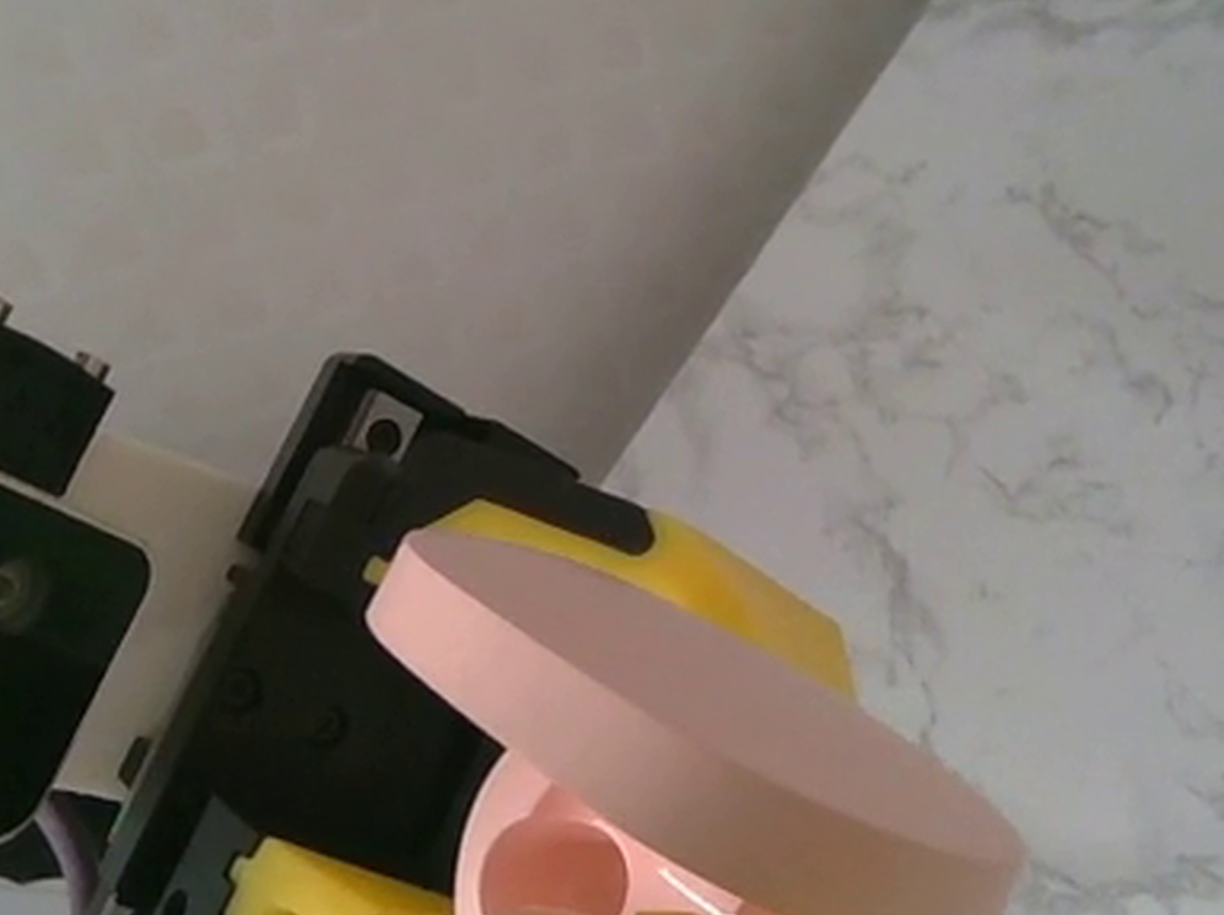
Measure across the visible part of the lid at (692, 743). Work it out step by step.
Real span ≈ 5.2 cm
Edges: (385, 582), (1002, 906)
Span in the image = sqrt((1002 - 385)^2 + (906 - 582)^2) = 697 px
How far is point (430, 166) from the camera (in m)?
0.70
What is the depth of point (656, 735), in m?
0.08
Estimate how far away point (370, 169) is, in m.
0.68
